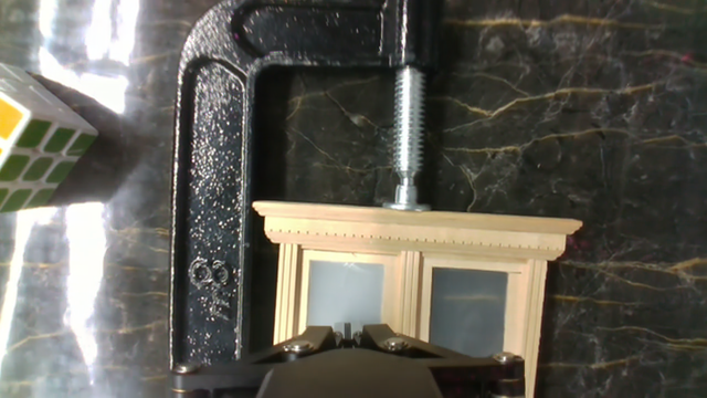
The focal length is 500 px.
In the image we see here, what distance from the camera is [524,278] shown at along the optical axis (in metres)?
0.259

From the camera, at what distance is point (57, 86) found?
0.898ft

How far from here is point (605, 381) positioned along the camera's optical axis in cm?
27.2

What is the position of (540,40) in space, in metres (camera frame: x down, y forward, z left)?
(-0.082, 0.266, -0.098)

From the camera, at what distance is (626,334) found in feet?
0.887

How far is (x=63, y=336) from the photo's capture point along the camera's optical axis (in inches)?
10.92

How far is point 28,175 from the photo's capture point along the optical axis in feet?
0.795

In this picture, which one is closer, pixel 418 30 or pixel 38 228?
pixel 418 30

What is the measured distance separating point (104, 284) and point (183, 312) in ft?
0.166

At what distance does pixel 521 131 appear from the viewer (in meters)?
0.268

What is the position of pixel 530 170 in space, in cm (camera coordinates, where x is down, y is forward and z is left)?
(-1.3, 26.9, -9.4)

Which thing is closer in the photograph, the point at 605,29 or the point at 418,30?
the point at 418,30

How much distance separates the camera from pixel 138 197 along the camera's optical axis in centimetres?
27.5

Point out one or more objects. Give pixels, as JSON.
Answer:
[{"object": "window", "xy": [414, 234]}]

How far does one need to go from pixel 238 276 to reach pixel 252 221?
0.030 meters

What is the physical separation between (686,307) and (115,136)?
32.3 cm

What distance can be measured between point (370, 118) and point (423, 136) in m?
0.030
